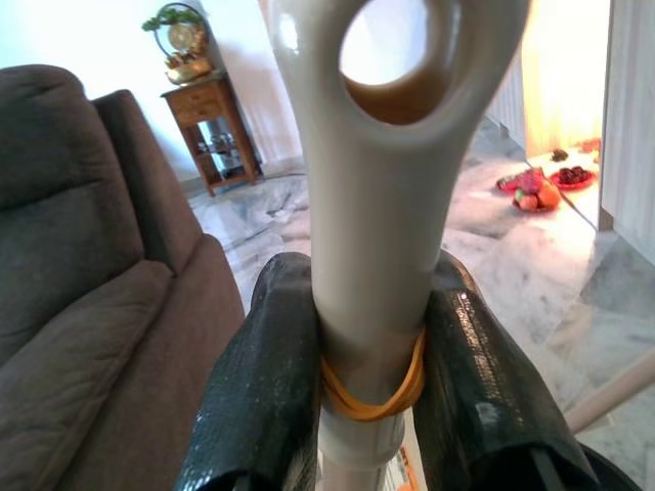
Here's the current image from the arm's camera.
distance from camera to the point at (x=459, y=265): 8.2 cm
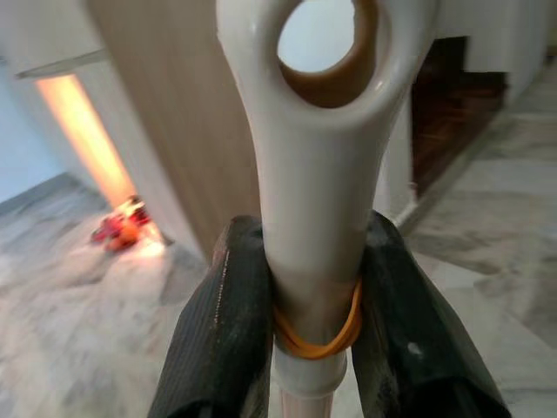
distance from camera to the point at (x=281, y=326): 7.3 cm
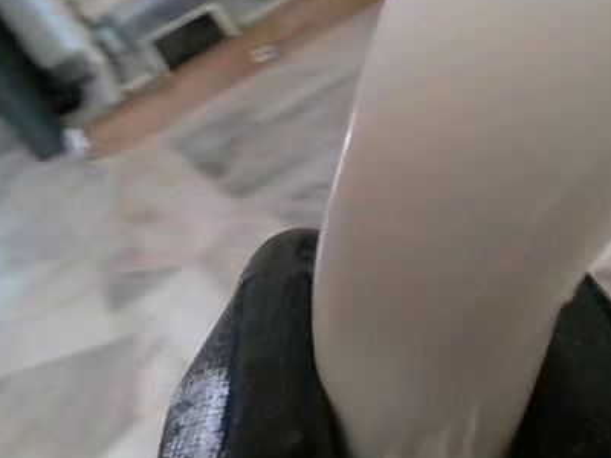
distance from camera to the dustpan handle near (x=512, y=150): 7.5 cm
